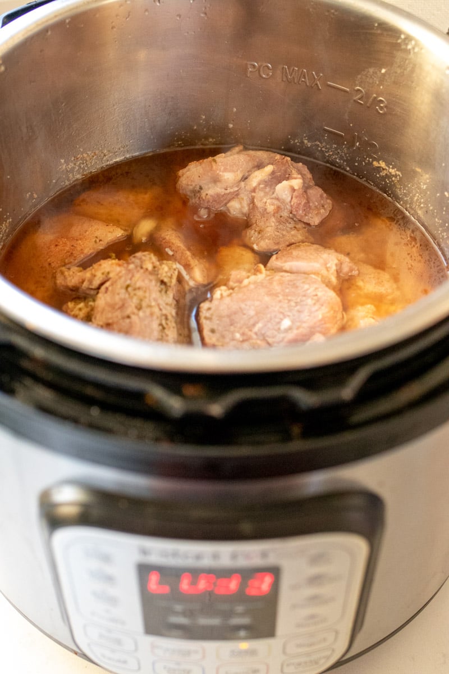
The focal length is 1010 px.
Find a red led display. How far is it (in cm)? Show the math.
Pixel: (212, 583)
Opposite edges: (147, 583), (272, 583)
Size in the image = 272 - 147 = 125 px
Physical size: about 4.8 cm
Depth = focal length * physical size / size in the image = 1010 * 4.8 / 125 = 38.8 cm
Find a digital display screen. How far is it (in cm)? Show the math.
Pixel: (209, 602)
Opposite edges: (141, 597), (276, 604)
Size in the image = sqrt((276 - 141)^2 + (604 - 597)^2) = 135 px
Physical size: about 5.3 cm
Depth = focal length * physical size / size in the image = 1010 * 5.3 / 135 = 39.7 cm
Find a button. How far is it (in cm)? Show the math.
Pixel: (110, 637)
Opposite edges: (84, 629), (137, 646)
Size in the image = sqrt((137 - 84)^2 + (646 - 629)^2) = 56 px
Physical size: about 2.3 cm
Depth = focal length * physical size / size in the image = 1010 * 2.3 / 56 = 41.5 cm
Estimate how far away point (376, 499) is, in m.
0.370
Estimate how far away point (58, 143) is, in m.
0.602
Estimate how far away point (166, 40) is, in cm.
60.2
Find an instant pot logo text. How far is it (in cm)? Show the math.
Pixel: (202, 555)
Opposite edges: (138, 554), (269, 556)
Size in the image = sqrt((269 - 138)^2 + (556 - 554)^2) = 131 px
Physical size: about 4.8 cm
Depth = focal length * physical size / size in the image = 1010 * 4.8 / 131 = 37.0 cm
